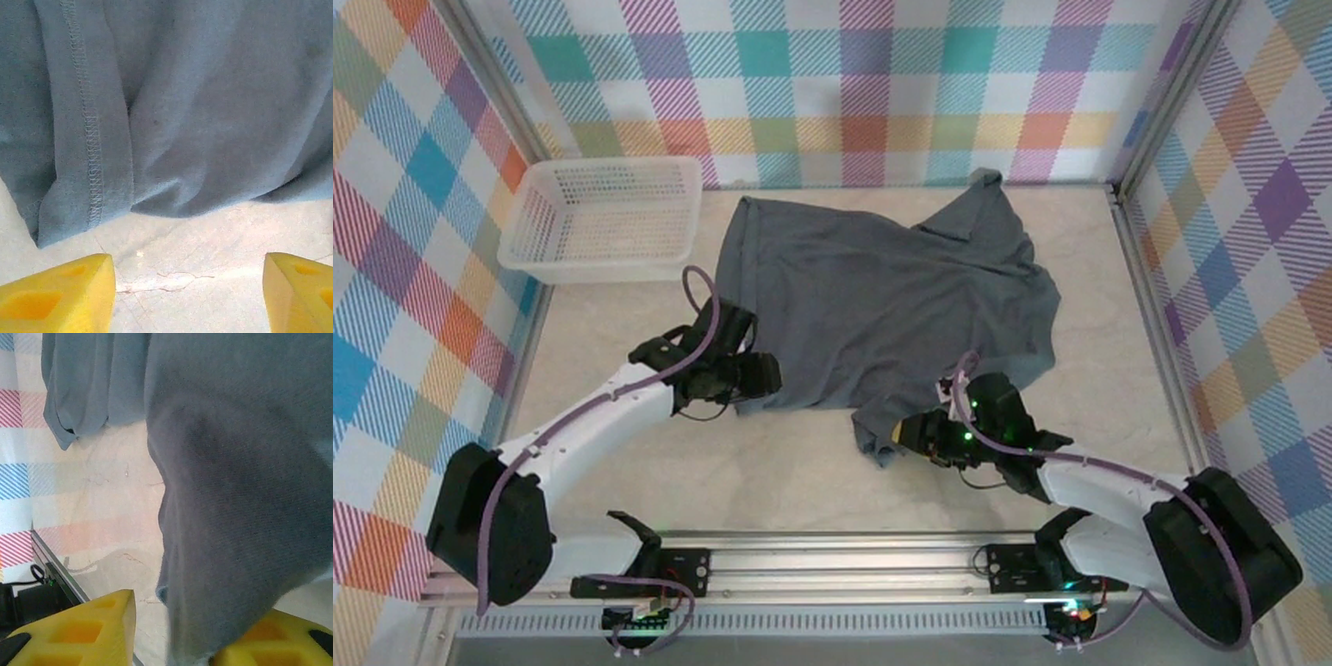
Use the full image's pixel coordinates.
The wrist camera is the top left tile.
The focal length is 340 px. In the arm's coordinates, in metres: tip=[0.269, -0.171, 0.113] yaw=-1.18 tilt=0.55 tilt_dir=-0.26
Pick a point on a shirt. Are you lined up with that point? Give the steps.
Shirt: pixel (259, 65)
Where the gripper would land: (132, 212)
Gap right in the image ≈ 0.080 m
Gap up in the image ≈ 0.078 m
Image right, in the arm's axes = (cos(yaw), sin(yaw)) = (cos(-1.18), sin(-1.18)) = (0.381, -0.925)
Image up, in the arm's axes = (-sin(yaw), cos(yaw)) = (0.925, 0.381)
Move = gap right × image right + gap up × image up = 0.080 × (0.381, -0.925) + 0.078 × (0.925, 0.381) = (0.103, -0.044) m
Goal = tip + move = (0.269, -0.171) + (0.103, -0.044) = (0.372, -0.215) m
Length of the move = √(0.103² + (-0.044)²) = 0.112 m
Lined up (within 0.02 m)? 0.112 ≥ 0.02, so no
